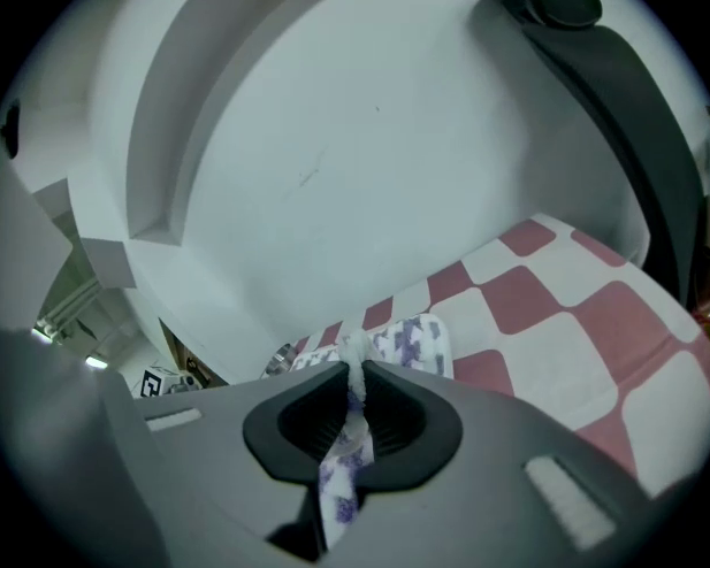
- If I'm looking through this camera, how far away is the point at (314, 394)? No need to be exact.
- Close to 7 centimetres.
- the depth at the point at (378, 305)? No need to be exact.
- Its depth is about 35 centimetres.
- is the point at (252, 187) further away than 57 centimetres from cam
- No
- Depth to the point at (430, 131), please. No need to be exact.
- It's roughly 20 centimetres from the lens.
